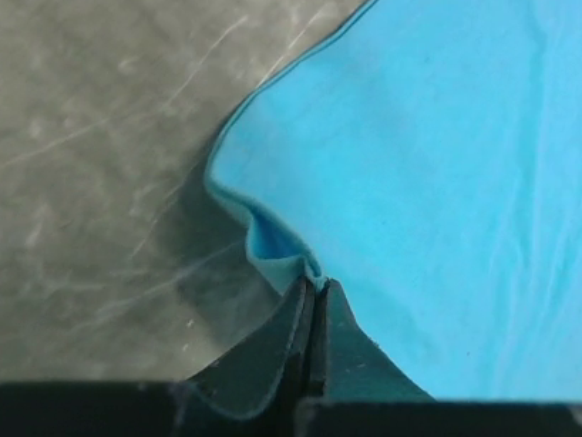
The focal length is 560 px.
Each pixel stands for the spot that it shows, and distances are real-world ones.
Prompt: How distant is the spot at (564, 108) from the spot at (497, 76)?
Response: 0.076m

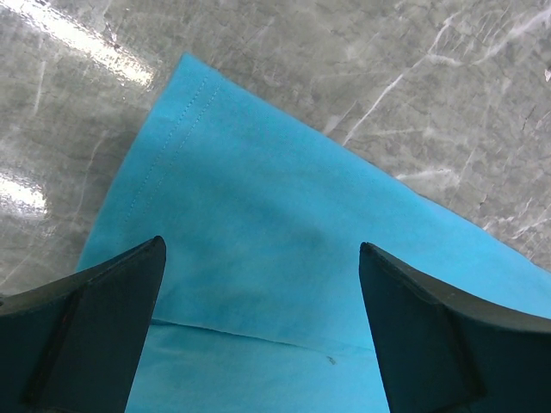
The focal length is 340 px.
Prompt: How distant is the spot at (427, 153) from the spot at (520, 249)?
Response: 0.149m

